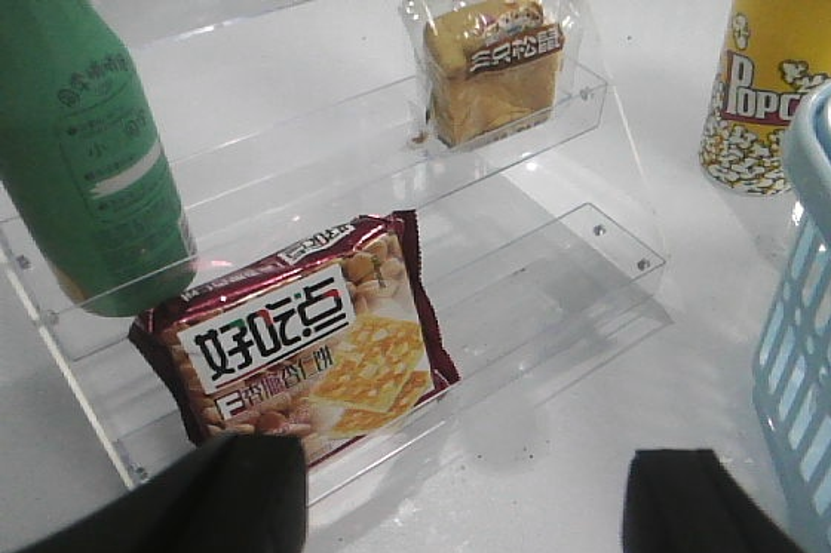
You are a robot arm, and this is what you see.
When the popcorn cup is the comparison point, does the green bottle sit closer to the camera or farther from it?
closer
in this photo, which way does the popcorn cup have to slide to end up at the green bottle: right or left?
left
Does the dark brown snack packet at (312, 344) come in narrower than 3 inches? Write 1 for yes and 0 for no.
0
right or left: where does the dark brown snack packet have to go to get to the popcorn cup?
right
